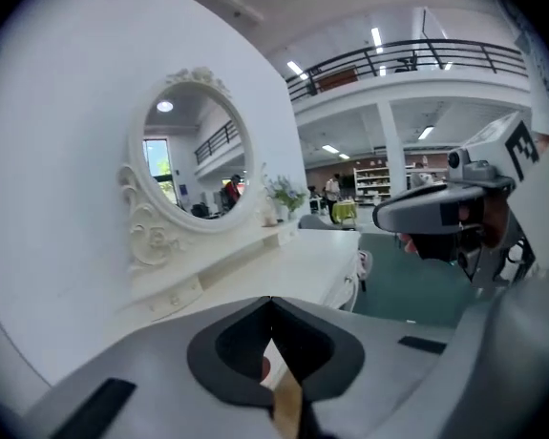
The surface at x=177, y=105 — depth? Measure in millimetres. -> 407 mm.
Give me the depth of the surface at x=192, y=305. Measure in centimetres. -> 31.9 cm.
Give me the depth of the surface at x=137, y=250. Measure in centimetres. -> 31.5 cm.
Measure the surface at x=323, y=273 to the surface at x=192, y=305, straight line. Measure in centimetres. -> 38.5 cm.
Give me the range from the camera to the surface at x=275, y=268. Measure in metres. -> 0.475 m.
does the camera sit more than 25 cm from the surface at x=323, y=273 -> Yes.
